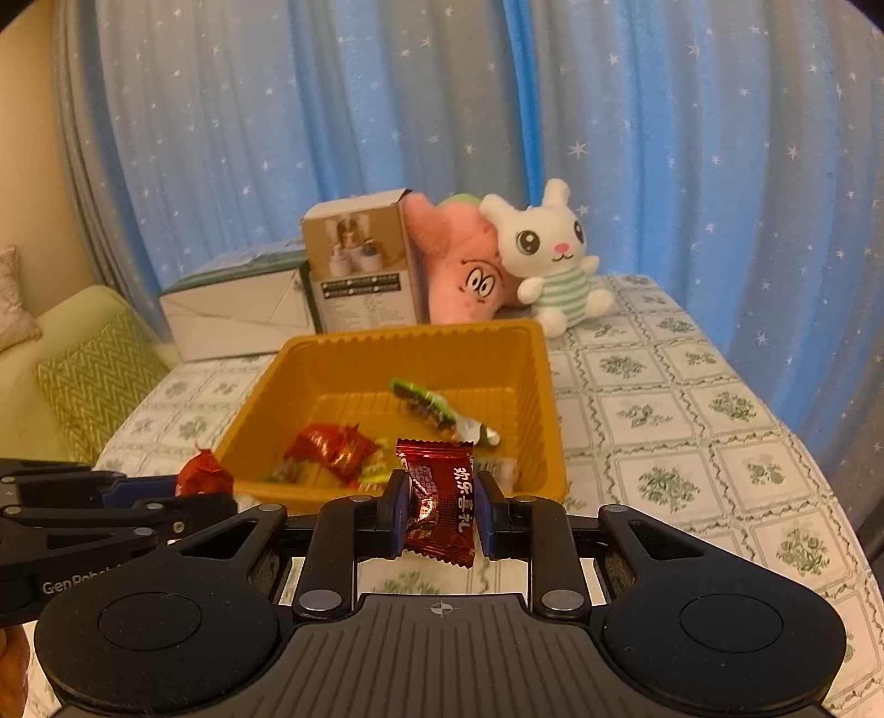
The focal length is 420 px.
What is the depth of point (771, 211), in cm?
51.3
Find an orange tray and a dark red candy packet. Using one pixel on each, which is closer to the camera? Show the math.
Orange tray: pixel (543, 386), depth ≈ 31.9 cm
Dark red candy packet: pixel (438, 500), depth ≈ 13.8 cm
Comparison: 13.8 < 31.9
Answer: dark red candy packet
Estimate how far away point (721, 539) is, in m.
0.240
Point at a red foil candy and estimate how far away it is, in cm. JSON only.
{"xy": [331, 447], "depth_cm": 35.2}
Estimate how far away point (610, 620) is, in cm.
5.0
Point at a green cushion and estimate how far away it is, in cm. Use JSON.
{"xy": [93, 376], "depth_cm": 89.1}
